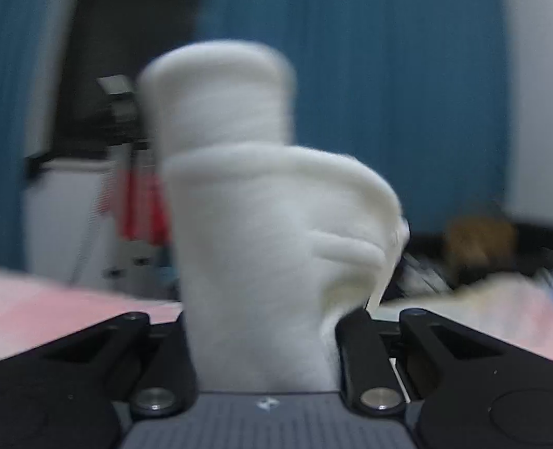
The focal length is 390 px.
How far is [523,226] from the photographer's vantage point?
1.351 meters

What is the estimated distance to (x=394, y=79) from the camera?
5.265 ft

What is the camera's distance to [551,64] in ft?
4.447

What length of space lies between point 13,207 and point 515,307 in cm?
194.8

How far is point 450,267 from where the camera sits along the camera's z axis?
1.435 metres

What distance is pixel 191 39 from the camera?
1707 mm

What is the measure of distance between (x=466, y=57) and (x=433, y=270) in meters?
1.079

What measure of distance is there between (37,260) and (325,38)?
1.742 meters

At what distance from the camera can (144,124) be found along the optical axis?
1.188m

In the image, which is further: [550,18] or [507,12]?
[507,12]

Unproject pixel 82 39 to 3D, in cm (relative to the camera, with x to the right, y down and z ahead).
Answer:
(-103.0, -97.1, 169.4)

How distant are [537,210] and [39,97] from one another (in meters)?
2.488

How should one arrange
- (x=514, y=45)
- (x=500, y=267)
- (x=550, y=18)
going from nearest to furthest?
(x=500, y=267), (x=550, y=18), (x=514, y=45)

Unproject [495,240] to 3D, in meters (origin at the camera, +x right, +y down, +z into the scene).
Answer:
(0.853, 0.070, 1.340)

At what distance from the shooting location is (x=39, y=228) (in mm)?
1658

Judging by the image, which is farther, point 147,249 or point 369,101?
point 369,101

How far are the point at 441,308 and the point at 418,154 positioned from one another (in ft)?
4.041

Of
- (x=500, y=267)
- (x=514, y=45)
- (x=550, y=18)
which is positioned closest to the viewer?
(x=500, y=267)

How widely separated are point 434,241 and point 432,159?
0.381 m

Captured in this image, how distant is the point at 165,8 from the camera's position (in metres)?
1.687

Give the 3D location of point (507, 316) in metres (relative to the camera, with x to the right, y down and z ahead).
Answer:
(0.360, 0.147, 0.515)

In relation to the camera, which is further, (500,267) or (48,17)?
(48,17)

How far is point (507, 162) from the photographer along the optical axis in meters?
1.685
